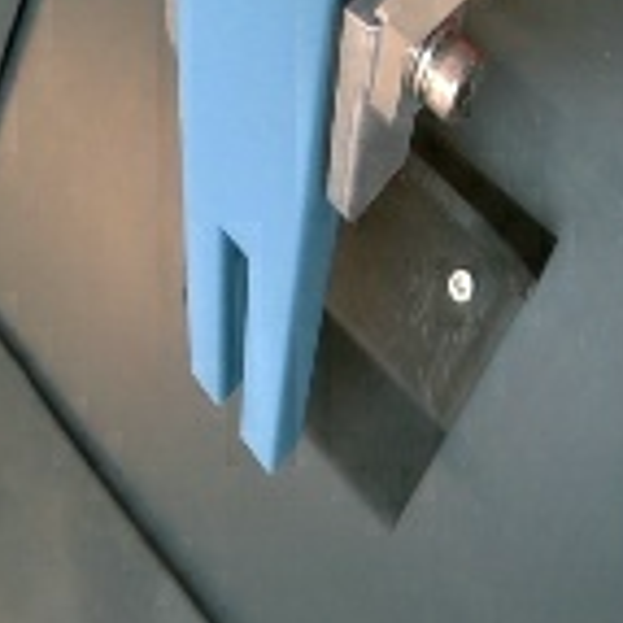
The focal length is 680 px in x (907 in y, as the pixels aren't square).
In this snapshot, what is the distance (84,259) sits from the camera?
381mm

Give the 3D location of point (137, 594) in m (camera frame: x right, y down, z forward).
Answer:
(-0.095, 0.114, 0.373)

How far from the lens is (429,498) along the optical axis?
1.052ft

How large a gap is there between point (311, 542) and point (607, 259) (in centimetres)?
17.0

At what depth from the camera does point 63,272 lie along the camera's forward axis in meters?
0.389

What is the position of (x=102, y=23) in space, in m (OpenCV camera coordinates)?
(-0.114, -0.117, 0.353)

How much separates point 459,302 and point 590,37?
0.307 ft

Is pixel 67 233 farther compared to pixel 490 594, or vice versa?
pixel 67 233

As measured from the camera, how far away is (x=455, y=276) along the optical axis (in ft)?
0.942

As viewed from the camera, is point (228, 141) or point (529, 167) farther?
point (529, 167)

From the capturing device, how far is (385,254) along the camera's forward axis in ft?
0.995

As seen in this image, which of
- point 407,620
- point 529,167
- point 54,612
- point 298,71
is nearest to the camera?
point 298,71

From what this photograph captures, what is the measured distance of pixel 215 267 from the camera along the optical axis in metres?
0.187

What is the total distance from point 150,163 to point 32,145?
0.282 feet

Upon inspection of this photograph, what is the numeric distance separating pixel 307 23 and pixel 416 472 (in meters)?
0.207

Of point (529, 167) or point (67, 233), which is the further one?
point (67, 233)

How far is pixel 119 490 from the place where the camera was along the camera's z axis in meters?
0.396

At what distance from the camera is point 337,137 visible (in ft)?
0.410

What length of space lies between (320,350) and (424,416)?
0.164ft

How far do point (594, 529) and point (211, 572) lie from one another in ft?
0.632

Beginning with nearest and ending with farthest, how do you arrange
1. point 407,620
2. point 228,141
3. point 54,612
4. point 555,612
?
point 228,141, point 555,612, point 407,620, point 54,612

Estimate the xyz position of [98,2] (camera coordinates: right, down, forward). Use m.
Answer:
(-0.116, -0.126, 0.352)

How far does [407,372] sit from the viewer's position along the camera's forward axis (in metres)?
0.308
